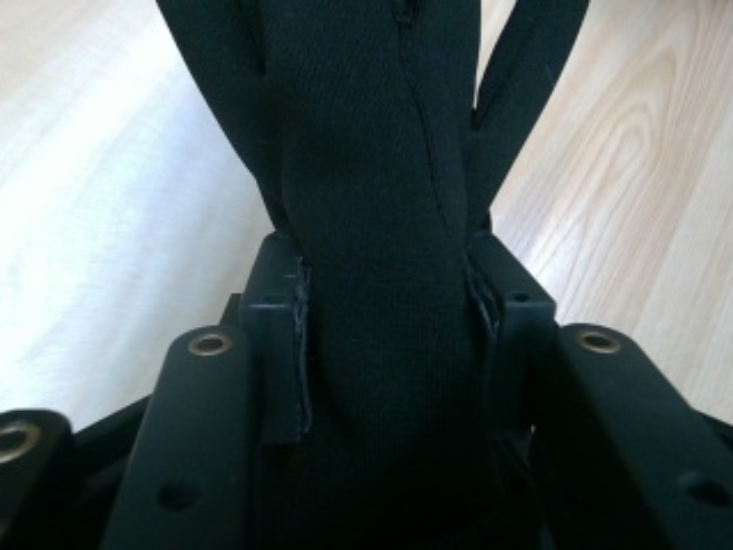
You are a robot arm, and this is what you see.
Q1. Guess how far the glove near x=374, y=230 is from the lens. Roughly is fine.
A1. 9cm

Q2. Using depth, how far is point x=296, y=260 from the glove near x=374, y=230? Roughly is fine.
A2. 2cm

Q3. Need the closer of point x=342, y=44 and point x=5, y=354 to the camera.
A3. point x=342, y=44

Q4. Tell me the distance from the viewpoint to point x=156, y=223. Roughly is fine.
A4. 17cm

